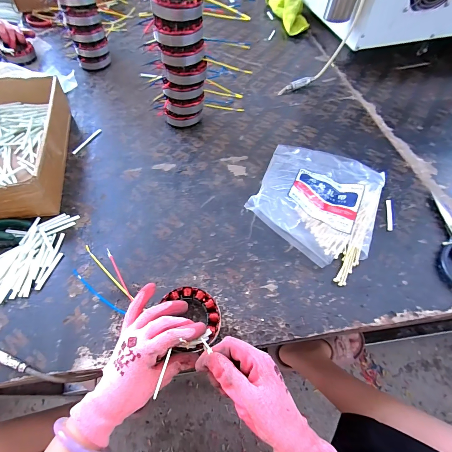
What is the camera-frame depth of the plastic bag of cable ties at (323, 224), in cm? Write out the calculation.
Edge pixels: (263, 177), (372, 237)
True size parallel to the image plane: about 21.4 cm
Size in the image = sqrt((372 - 263)^2 + (237 - 177)^2) = 124 px
Focal length: about 270 px
Depth = focal length * true size / size in the image = 270 * 21.4 / 124 = 46.6 cm
